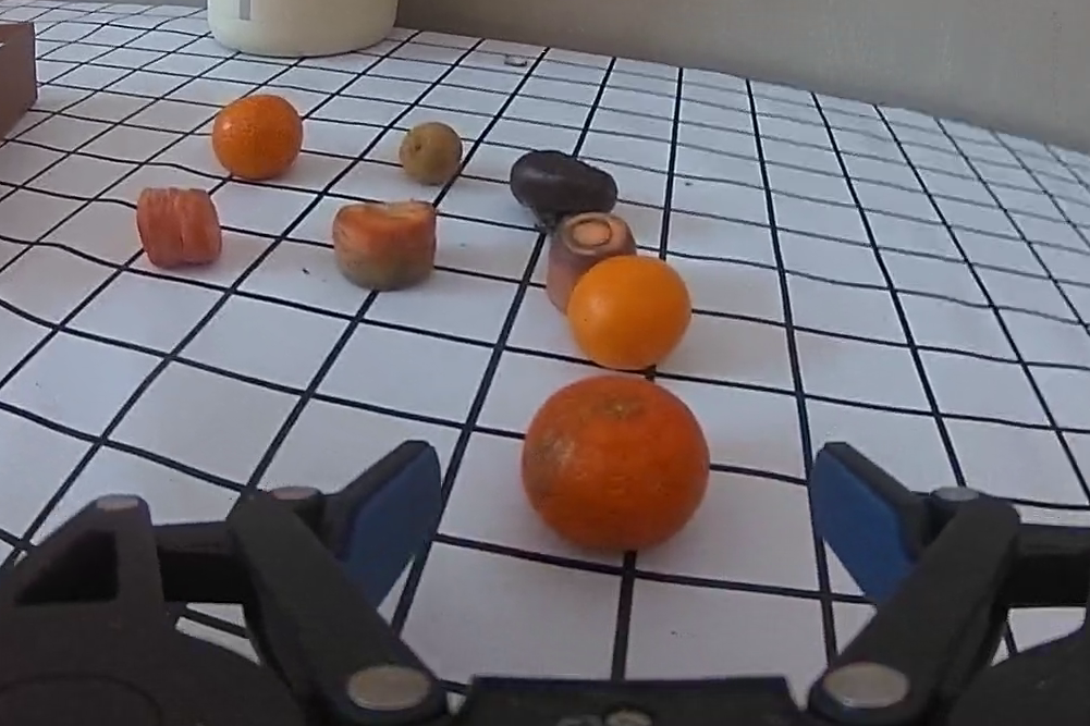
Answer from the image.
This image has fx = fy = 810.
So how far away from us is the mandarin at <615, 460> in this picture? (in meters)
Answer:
That's 0.171 m.
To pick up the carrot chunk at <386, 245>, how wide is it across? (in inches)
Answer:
1.4 in
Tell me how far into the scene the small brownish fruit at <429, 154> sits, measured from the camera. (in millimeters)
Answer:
Somewhere near 334 mm.
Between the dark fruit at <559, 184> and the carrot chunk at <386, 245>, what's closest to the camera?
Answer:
I'd say the carrot chunk.
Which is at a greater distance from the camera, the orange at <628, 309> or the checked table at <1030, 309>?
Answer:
The checked table is the farther one.
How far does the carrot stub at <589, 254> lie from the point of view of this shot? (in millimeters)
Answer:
It's roughly 264 mm from the lens.
